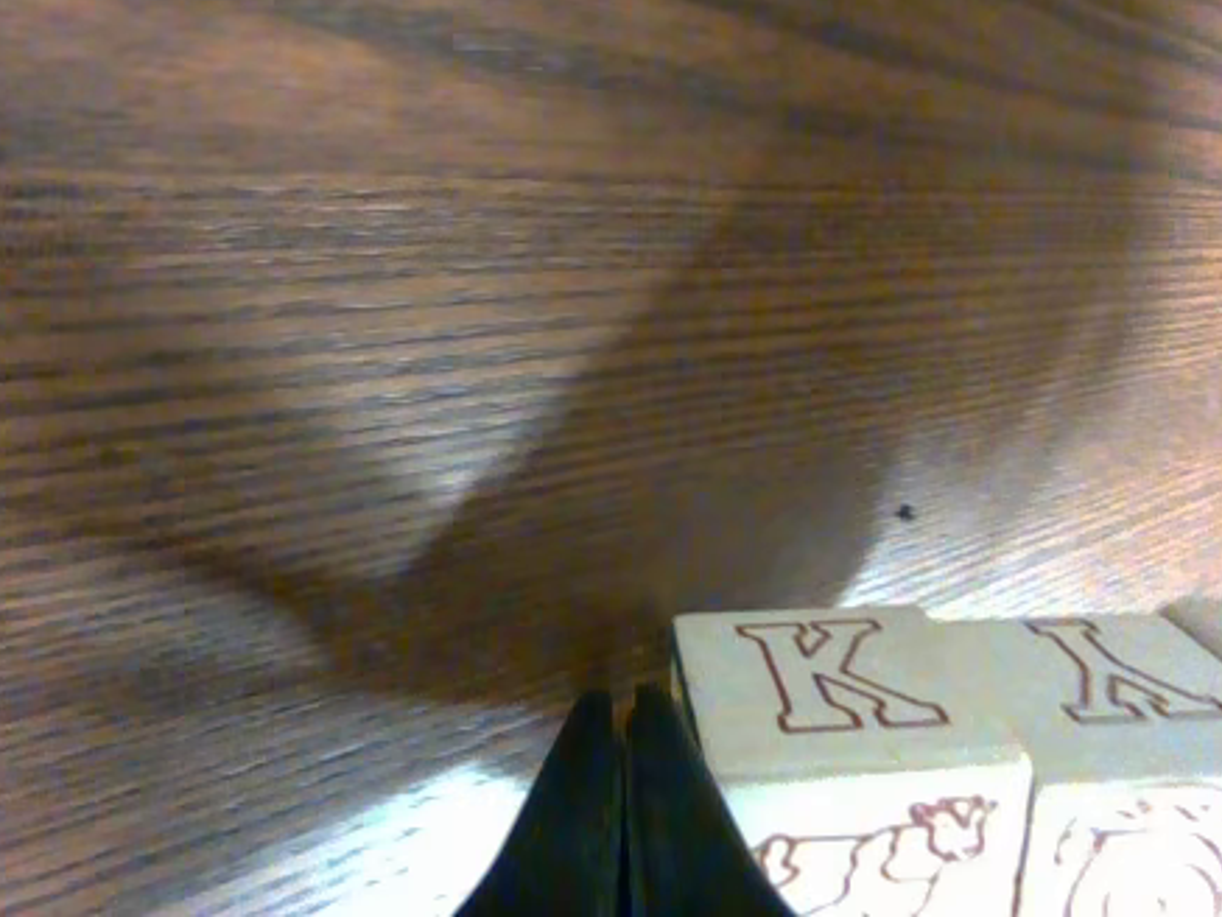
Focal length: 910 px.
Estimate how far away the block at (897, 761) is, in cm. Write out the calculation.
True size ≈ 2.8 cm
Endpoints: (708, 761), (1027, 761)
Size in the image = 1027 - 708 = 319 px
Depth = focal length · true size / size in the image = 910 · 2.8 / 319 = 8.0 cm
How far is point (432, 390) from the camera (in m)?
0.09
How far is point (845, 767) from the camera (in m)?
0.08
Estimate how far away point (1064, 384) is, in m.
0.16
